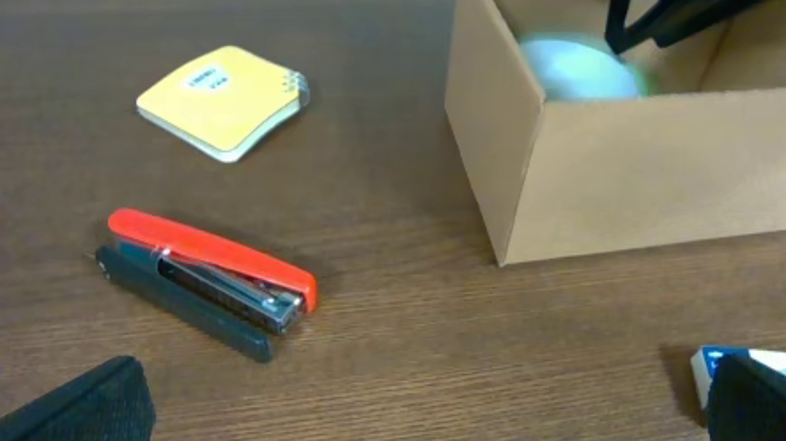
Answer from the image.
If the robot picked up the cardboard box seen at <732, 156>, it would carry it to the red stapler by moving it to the left in the frame.
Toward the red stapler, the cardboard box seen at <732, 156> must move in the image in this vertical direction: down.
